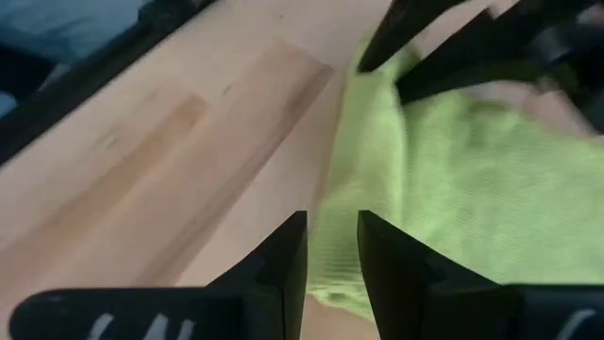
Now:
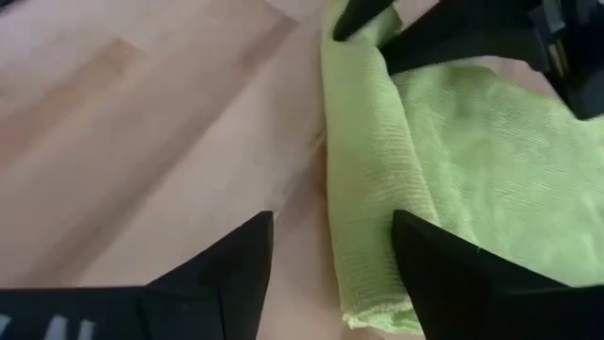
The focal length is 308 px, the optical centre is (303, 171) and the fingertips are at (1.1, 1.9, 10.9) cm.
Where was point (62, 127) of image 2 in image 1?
[154, 169]
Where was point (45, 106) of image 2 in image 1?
[142, 152]
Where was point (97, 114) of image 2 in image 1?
[178, 158]
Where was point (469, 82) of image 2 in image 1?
[488, 116]
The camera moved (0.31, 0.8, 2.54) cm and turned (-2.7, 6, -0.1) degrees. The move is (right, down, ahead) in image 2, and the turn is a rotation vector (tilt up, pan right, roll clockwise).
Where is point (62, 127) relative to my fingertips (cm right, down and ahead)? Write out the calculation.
Match in image 1: (154, 169)
Lens distortion: small
Without the rotation = (154, 169) rotated by (2.7, -6, 0.1) degrees = (112, 154)
Disparity in x = 112 - 62 = 50 px
Pixels from centre = 112 - 303 = -191 px
Depth = (focal length * move right - pixels from centre * move ahead) / disparity = (308 * 0.31 - (-191) * 2.54) / 50 = (95.48 - (-485.14)) / 50 = 580.62 / 50 = 11.6 cm
Right of the camera = (x - centre x) * depth / focal length = (62 - 303) * 11.6 / 308 = -9.1 cm
Down from the camera = (y - centre y) * depth / focal length = (127 - 171) * 11.6 / 308 = -1.7 cm
From the fingertips = (right, down, depth) - fingertips = (-9.1, -1.7, 11.6) - (1.1, 1.9, 10.9) = (-10.2, -3.6, 0.7) cm
Between the fingers? no
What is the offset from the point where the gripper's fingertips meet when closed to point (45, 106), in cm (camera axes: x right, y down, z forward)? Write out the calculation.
Match in image 1: (142, 152)
Lens distortion: small
Without the rotation = (142, 152) rotated by (2.7, -6, 0.1) degrees = (98, 135)
Disparity in x = 98 - 45 = 53 px
Pixels from centre = 98 - 303 = -205 px
Depth = (focal length * move right - pixels from centre * move ahead) / disparity = (308 * 0.31 - (-205) * 2.54) / 53 = (95.48 - (-520.7)) / 53 = 616.18 / 53 = 11.6 cm
Right of the camera = (x - centre x) * depth / focal length = (45 - 303) * 11.6 / 308 = -9.7 cm
Down from the camera = (y - centre y) * depth / focal length = (106 - 171) * 11.6 / 308 = -2.4 cm
From the fingertips = (right, down, depth) - fingertips = (-9.7, -2.4, 11.6) - (1.1, 1.9, 10.9) = (-10.8, -4.3, 0.7) cm
Between the fingers? no
